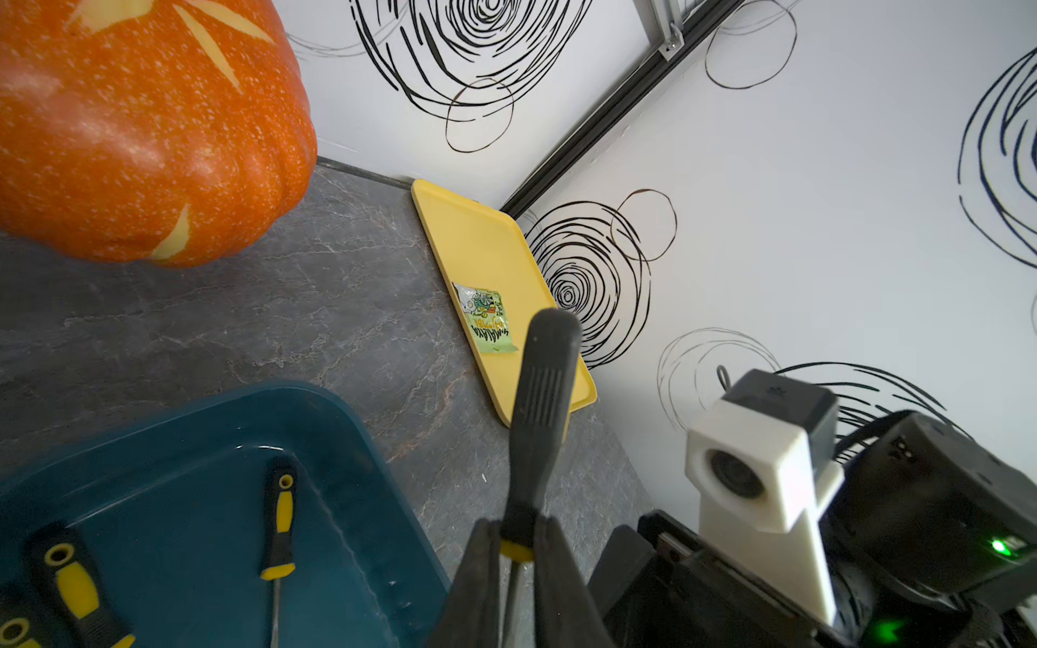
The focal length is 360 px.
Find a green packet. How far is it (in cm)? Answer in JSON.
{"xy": [487, 319], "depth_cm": 50.8}
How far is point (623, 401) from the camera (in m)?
0.706
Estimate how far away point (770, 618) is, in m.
0.130
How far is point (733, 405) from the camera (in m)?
0.126
